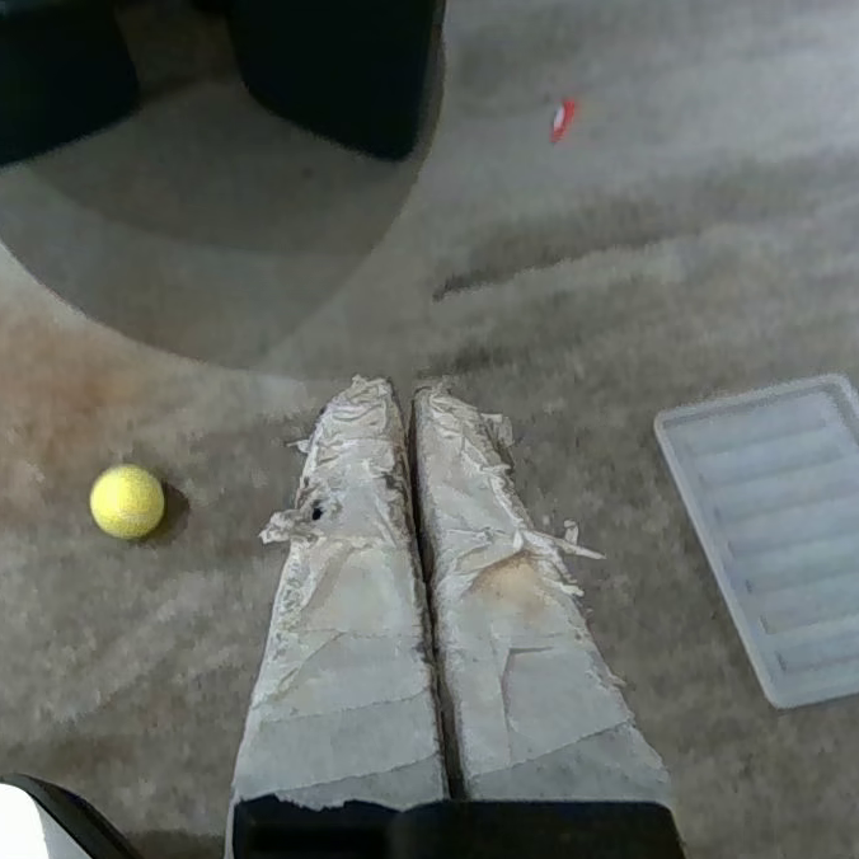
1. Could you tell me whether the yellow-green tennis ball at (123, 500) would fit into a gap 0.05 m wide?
No
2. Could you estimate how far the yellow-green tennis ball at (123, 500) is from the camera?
0.733 m
